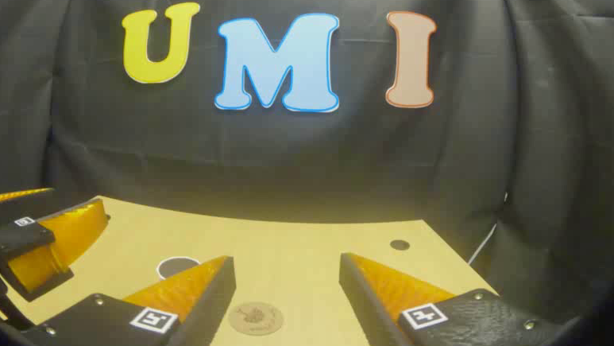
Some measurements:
Need depth of point (88, 99) from the camera.
64.0 cm.
Is point (297, 199) set back farther from the camera than point (352, 247)?
Yes.
Determine the distance from point (229, 226) to point (220, 41).
58.8 cm.
Quick one: depth of point (311, 76)?
62.0 cm.
Taking depth into account, what's the distance between point (88, 99) and point (352, 247)?
103.0 cm.
